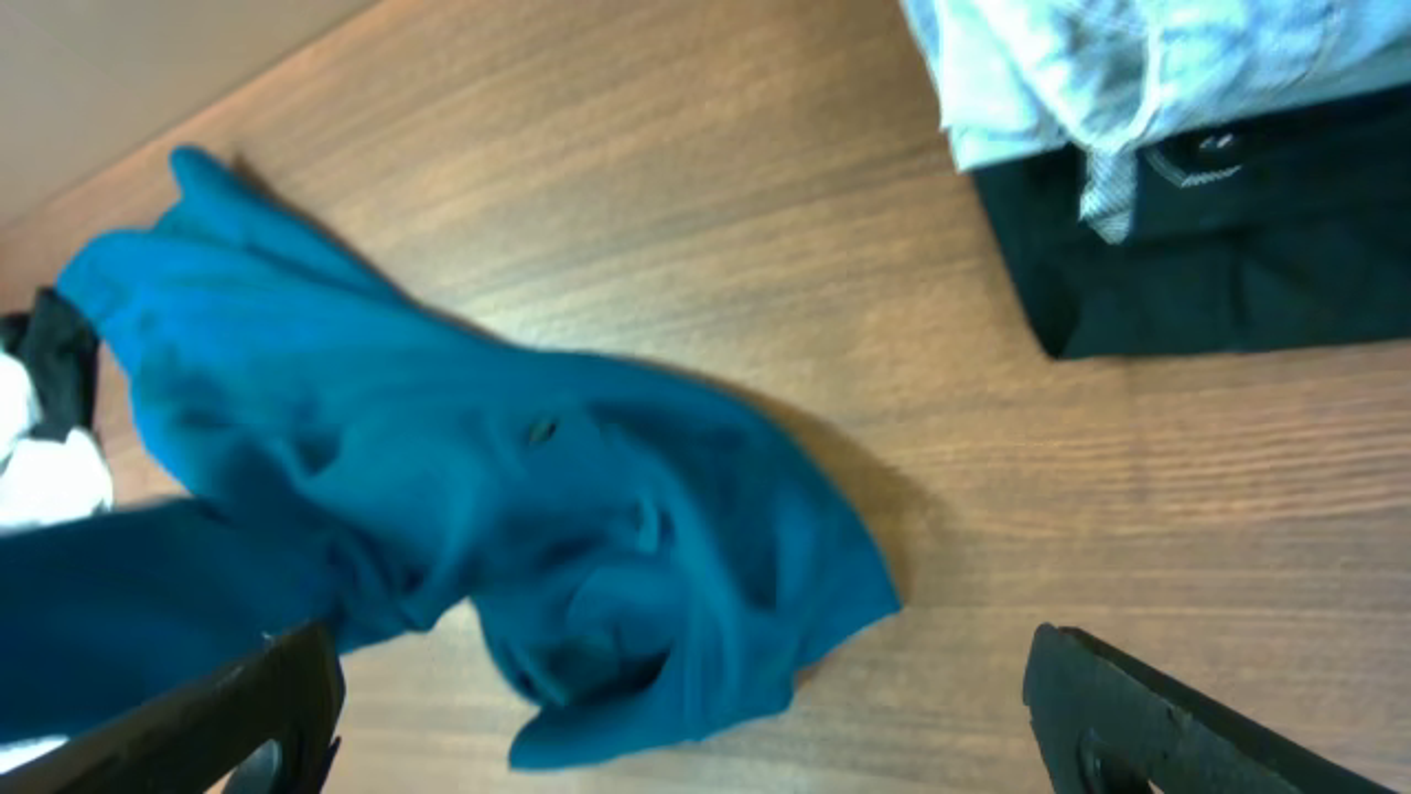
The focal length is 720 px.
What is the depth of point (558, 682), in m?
0.297
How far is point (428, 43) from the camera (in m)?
0.450
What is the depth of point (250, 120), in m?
0.534
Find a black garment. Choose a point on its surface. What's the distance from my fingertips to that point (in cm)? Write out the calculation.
Where the fingertips would meet: at (696, 658), depth ≈ 9.5 cm
Black garment: at (47, 338), depth ≈ 59.2 cm
Ahead = object depth − fingertip depth = 59.2 − 9.5 = 49.7 cm
Right of the fingertips ≈ -54.4 cm
Down from the fingertips ≈ -8.3 cm
Total distance = √(ahead² + right² + down²) = √(49.7² + (-54.4)² + (-8.3)²) = 74.2 cm
